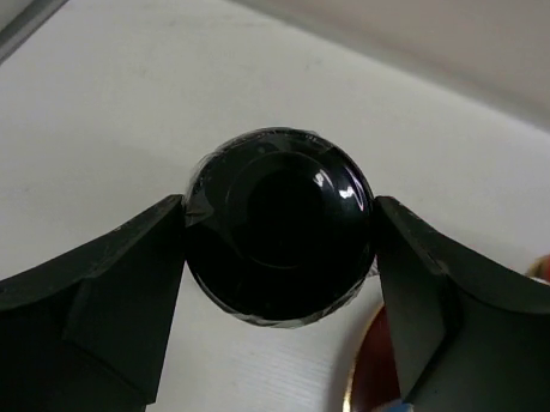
- the smaller black-capped jar width (real) (centimetres): 4.9
- distance from camera to the smaller black-capped jar (centimetres): 12.5
